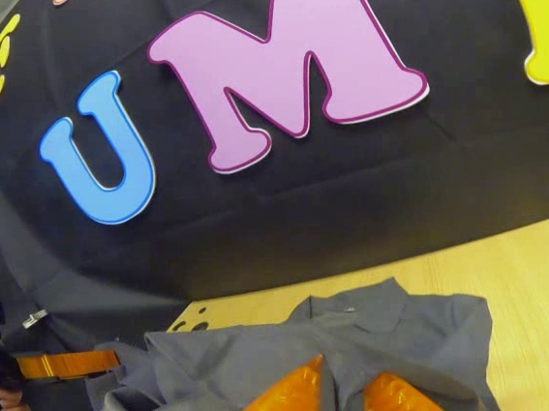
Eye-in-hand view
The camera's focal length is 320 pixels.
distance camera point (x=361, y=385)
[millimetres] It's roughly 108 mm from the lens.
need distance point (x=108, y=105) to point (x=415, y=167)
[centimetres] About 55.4 cm, straight-line.
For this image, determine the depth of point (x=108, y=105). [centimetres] Roughly 49.5 cm from the viewpoint.
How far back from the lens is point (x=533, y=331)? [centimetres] 25.6 cm, roughly.
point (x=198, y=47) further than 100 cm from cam no
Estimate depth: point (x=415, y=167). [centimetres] The camera is 44.3 cm from point (x=415, y=167).
